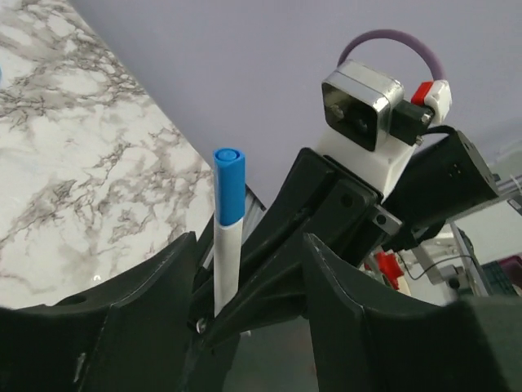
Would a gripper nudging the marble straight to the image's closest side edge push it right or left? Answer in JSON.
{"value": "left"}
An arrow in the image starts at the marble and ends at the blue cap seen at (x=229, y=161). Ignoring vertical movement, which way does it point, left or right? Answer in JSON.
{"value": "right"}
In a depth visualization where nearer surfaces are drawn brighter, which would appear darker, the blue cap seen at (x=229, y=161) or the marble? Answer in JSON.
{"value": "the marble"}
